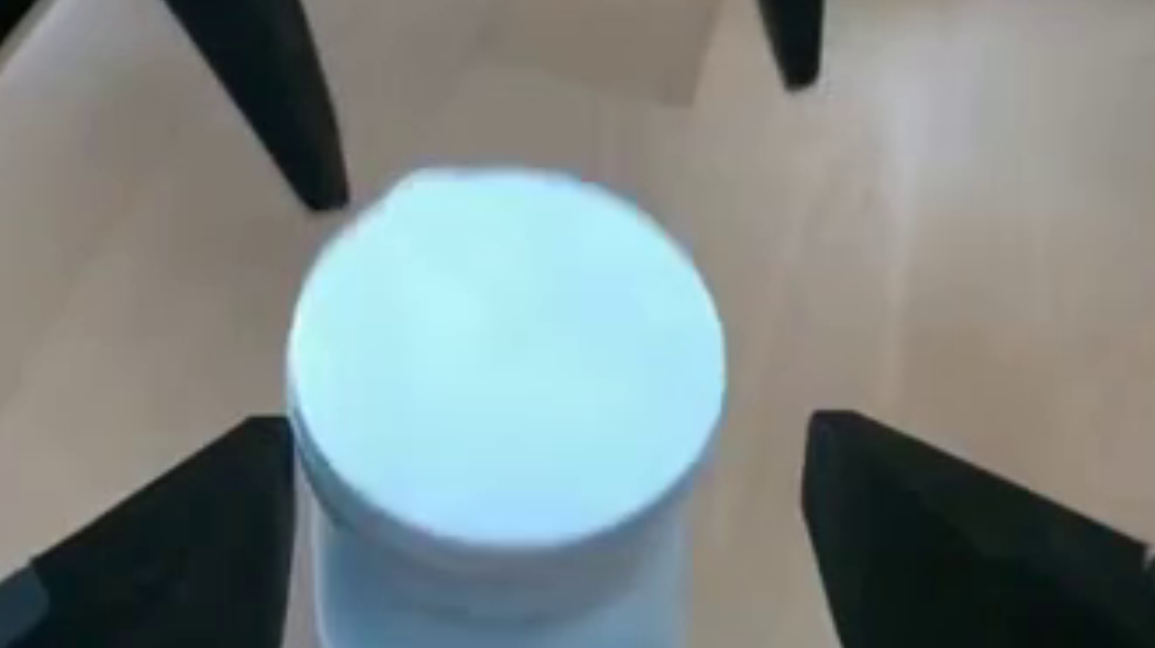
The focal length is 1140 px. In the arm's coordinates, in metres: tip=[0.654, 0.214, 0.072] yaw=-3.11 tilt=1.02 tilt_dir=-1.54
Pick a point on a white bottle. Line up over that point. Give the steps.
White bottle: pixel (498, 474)
Going straight down, the gripper lands at: (572, 471)
Gap right in the image ≈ -0.007 m
Gap up in the image ≈ -0.007 m
Image right, in the arm's axes = (cos(yaw), sin(yaw)) = (cos(-3.11), sin(-3.11)) = (-1.000, -0.032)
Image up, in the arm's axes = (-sin(yaw), cos(yaw)) = (0.032, -1.000)
Move = gap right · image right + gap up · image up = -0.007 · (-1.000, -0.032) + (-0.007) · (0.032, -1.000) = (0.007, 0.007) m
New position = tip + move = (0.654, 0.214) + (0.007, 0.007) = (0.661, 0.221) m
Length of the move = √(0.007² + 0.007²) = 0.010 m
Lined up to begin with (within 0.02 m)? 0.010 < 0.02, so yes
